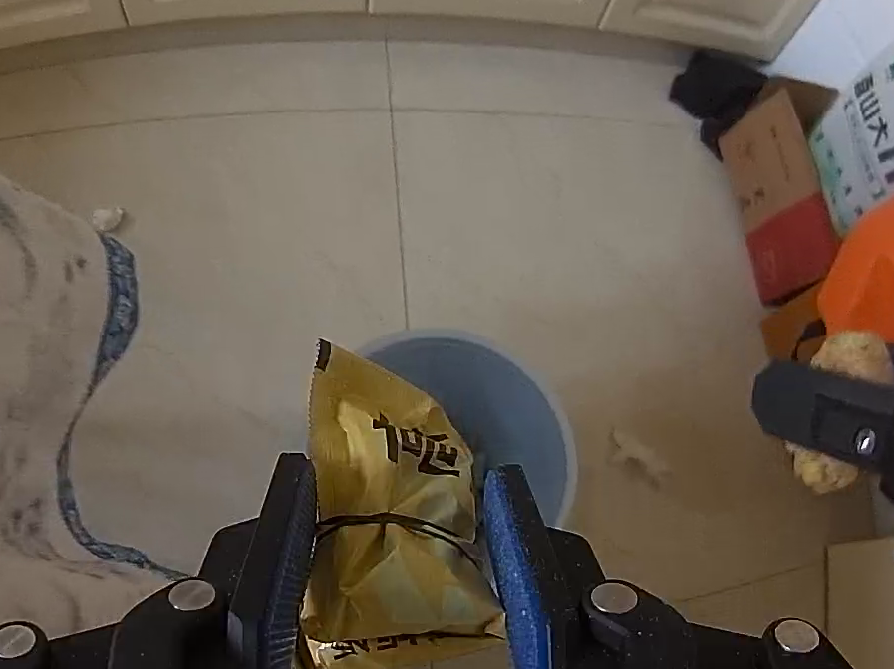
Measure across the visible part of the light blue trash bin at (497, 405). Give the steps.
Physical size ≈ 19.4 cm
Edges: (409, 331), (576, 482)
Apparent size = √((576 - 409)² + (482 - 331)²) = 225 px
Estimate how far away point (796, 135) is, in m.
0.757
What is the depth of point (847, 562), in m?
0.690
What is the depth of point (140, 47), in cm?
92.1
